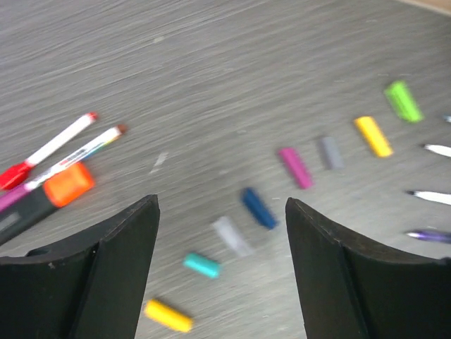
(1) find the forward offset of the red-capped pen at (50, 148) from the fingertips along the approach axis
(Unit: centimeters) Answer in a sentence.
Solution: Counting only the direction the gripper points, the red-capped pen at (50, 148) is ahead of the jaw tips by 9.2 cm.
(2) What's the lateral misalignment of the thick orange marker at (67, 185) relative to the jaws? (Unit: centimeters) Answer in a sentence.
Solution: I need to move sideways to line up with the thick orange marker at (67, 185), and the move is 13.5 cm left.
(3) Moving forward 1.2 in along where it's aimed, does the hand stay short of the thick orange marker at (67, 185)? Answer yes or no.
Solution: yes
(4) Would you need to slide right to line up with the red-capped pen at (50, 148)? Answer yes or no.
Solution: no
